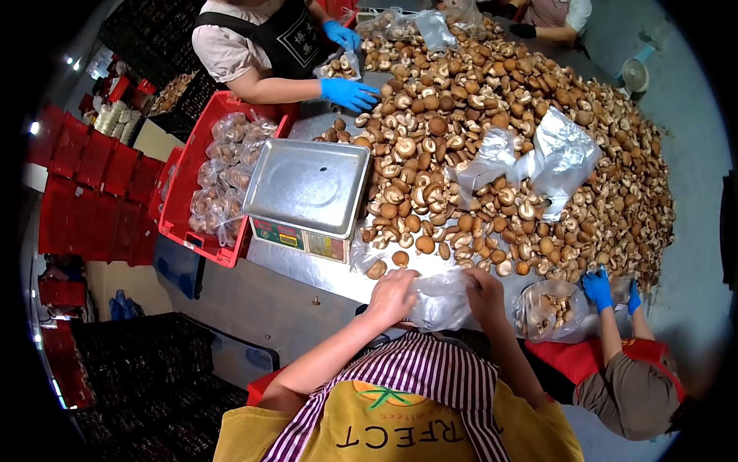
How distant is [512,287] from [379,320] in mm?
442

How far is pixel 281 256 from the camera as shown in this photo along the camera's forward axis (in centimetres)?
69.5

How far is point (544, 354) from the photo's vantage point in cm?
64.3

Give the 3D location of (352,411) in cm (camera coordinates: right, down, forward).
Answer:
(-2.9, 20.3, 20.9)

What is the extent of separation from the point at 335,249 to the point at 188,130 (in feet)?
4.70

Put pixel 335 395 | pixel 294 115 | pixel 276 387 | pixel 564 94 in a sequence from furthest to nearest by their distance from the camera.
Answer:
pixel 294 115 > pixel 564 94 > pixel 276 387 > pixel 335 395

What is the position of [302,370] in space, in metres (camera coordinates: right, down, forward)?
(-0.142, 0.259, 0.368)

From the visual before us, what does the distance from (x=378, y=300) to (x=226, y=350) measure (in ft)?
5.31

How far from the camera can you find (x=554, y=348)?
0.61 metres

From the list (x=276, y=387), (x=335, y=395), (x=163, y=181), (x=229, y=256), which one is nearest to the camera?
(x=335, y=395)

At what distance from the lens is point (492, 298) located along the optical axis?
380 millimetres

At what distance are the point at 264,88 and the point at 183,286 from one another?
6.300 feet

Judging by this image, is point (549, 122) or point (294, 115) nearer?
point (549, 122)

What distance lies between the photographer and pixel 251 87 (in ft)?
1.67

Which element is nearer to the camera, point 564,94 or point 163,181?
point 564,94

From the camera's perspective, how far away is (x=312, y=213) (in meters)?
0.59

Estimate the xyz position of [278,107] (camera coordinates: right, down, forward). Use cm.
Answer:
(-37.9, -47.0, 75.8)

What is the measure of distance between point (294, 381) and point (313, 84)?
744 millimetres

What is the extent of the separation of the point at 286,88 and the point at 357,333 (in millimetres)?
652

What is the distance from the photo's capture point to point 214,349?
4.345 feet

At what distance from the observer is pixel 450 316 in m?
0.49

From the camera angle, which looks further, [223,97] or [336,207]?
[223,97]

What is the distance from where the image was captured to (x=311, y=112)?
2.705 ft
